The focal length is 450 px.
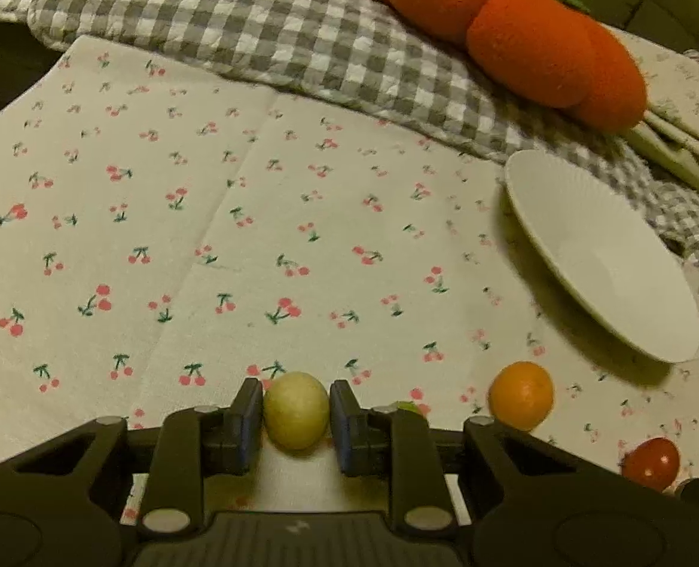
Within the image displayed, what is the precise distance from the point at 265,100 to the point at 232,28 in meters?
0.073

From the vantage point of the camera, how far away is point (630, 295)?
32.7cm

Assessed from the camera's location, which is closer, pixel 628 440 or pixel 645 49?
pixel 628 440

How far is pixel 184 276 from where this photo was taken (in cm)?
20.2

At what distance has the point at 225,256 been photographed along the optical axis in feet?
0.717

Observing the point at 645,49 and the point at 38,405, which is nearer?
the point at 38,405

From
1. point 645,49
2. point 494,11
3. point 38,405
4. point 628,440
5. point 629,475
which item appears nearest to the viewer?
point 38,405

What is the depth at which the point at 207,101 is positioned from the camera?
0.305 meters

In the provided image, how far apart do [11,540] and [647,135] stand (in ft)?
2.438

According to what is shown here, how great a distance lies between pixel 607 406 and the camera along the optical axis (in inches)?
9.64

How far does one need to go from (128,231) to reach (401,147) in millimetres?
225

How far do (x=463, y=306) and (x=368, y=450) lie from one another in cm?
15.4

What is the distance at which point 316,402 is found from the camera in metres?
0.154

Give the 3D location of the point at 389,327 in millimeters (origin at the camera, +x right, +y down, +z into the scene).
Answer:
(21, 22, 227)

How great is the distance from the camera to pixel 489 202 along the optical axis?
1.107 feet

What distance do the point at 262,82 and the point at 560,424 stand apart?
328mm

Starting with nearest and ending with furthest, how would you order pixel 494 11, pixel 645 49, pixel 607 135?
pixel 494 11 → pixel 607 135 → pixel 645 49

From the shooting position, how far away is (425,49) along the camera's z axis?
371 millimetres

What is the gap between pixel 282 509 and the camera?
151 mm

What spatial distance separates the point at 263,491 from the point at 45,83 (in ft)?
1.075

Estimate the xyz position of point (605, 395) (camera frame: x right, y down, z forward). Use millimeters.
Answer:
(168, 71, 250)

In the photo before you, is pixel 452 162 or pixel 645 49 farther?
pixel 645 49

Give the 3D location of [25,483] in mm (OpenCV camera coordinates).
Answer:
(-54, 35, 56)
